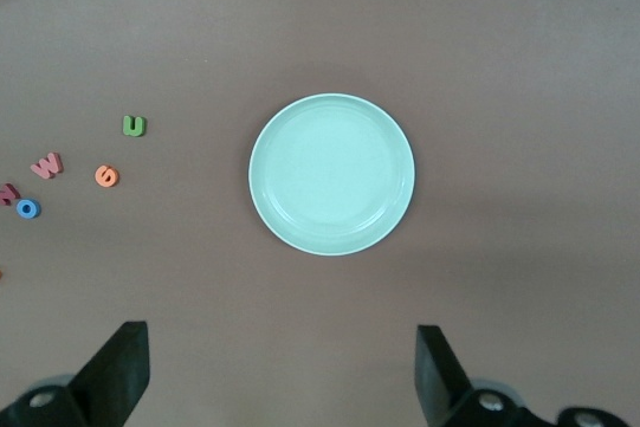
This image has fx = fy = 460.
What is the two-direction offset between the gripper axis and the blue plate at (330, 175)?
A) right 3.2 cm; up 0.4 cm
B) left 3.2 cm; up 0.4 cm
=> A
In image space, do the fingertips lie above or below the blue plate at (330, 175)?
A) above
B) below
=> B
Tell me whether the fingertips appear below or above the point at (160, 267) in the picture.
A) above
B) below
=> B
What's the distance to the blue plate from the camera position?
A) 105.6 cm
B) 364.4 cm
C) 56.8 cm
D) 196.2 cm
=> C
